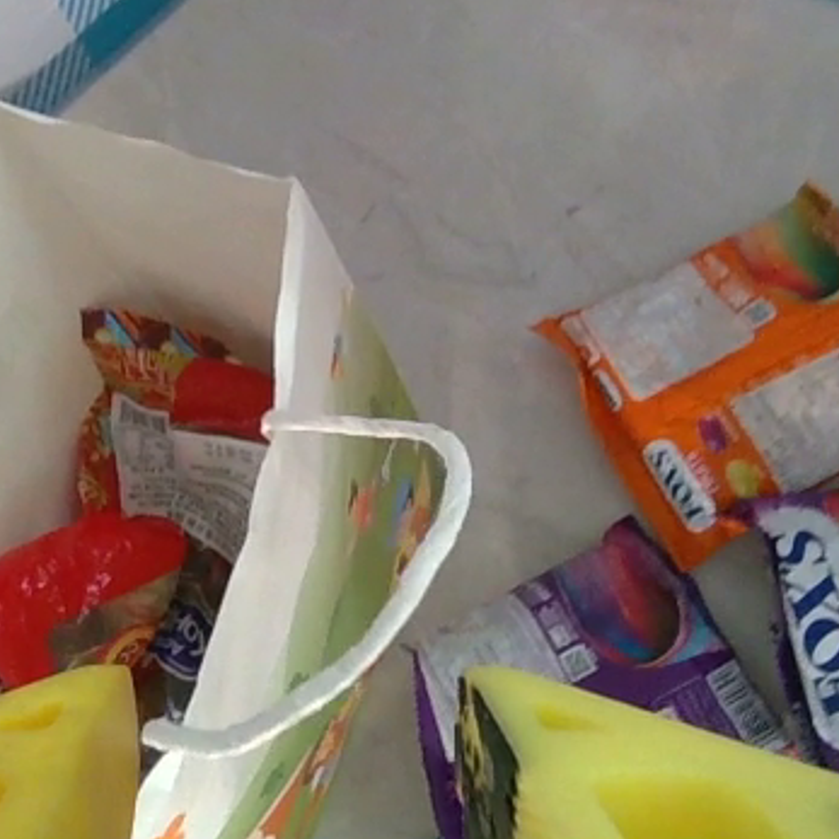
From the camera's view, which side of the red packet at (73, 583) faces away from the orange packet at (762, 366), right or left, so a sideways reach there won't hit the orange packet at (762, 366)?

Left.

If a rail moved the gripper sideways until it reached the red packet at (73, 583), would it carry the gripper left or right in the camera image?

Left.

